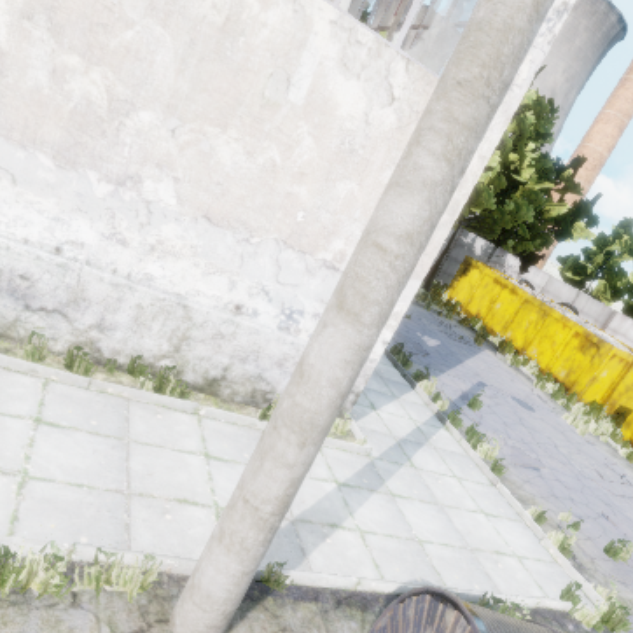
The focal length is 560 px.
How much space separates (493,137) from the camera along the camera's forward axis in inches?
331

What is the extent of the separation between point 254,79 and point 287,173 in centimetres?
114

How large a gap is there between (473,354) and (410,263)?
61.3 feet

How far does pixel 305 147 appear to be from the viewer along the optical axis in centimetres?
776

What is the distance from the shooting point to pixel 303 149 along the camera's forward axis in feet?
25.5

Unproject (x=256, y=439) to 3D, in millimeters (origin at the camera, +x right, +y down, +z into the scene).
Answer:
(-882, 1842, 8096)

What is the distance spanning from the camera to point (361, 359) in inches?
148

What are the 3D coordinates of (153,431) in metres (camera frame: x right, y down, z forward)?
(-2.10, 1.51, 7.16)

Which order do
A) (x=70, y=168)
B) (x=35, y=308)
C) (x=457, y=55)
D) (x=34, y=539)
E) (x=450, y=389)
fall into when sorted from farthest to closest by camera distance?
(x=450, y=389), (x=35, y=308), (x=70, y=168), (x=34, y=539), (x=457, y=55)

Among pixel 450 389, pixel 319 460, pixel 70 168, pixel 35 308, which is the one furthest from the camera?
pixel 450 389

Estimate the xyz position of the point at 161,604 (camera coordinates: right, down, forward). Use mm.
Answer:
(-1375, 2556, 4686)

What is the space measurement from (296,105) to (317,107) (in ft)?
0.90

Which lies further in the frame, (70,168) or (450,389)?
(450,389)

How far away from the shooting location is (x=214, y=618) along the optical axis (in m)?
4.31

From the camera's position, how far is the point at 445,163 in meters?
3.42

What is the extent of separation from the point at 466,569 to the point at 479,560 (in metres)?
0.48

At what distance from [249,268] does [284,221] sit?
82 cm

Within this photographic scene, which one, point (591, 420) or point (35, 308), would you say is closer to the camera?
point (35, 308)

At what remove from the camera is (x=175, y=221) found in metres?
7.65

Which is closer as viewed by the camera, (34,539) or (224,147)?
(34,539)

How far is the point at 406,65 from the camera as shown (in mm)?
7726

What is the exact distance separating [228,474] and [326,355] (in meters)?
3.86

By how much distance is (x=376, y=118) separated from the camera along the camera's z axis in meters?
7.87
